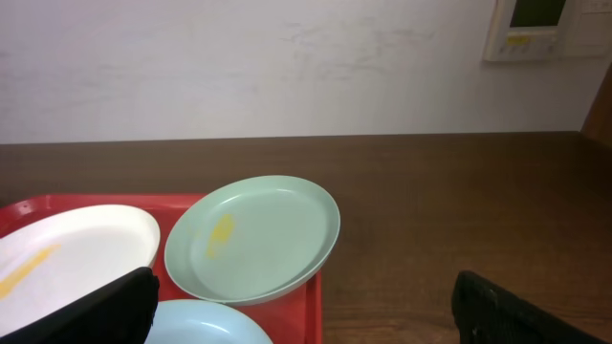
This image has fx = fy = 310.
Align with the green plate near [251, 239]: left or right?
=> Left
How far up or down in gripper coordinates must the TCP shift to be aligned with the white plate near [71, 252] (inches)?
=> 6.1 in down
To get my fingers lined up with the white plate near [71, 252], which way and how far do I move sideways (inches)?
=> 10.3 in left
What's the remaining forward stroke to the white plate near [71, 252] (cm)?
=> 20.1 cm
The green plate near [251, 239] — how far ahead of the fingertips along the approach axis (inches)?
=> 8.4 in
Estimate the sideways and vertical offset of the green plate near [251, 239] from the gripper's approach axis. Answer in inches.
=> 2.3 in left and 5.7 in down
